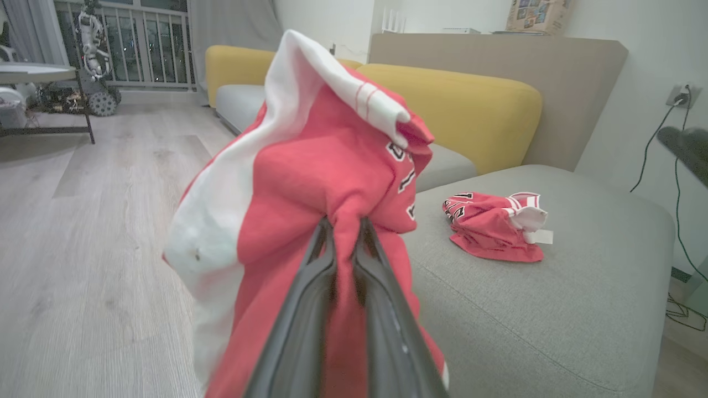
[request] How far into the scene is the white neck tag at <544, 236>, counting from the camera?
[reply] 0.49 m
[request] What's the depth to the seat cushion at <553, 299>?
[reply] 0.41 m
[request] I'm wondering how far the white neck tag at <544, 236> is from the seat cushion at <553, 299>.
[reply] 0.13 m
[request] Which one is more in the foreground, the red jersey at <310, 176> or the yellow backrest at <470, 104>?
[reply] the red jersey
[request] please estimate depth for the spot at <114, 56>
[reply] 2.83 m
[request] What's the depth to the spot at <522, 150>?
[reply] 1.21 m
